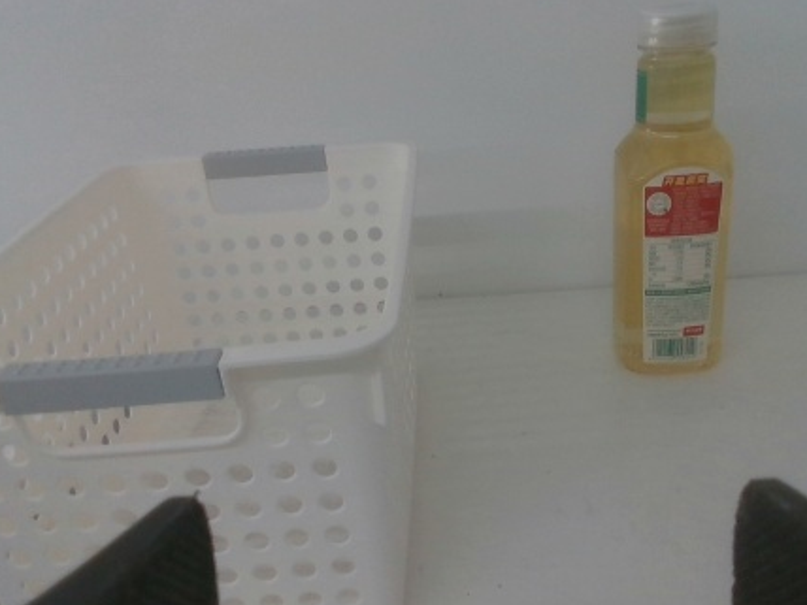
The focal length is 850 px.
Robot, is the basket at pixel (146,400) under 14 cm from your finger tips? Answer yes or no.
no

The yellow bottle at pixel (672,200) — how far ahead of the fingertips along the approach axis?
33.8 cm

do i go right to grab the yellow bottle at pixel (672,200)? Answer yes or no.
yes

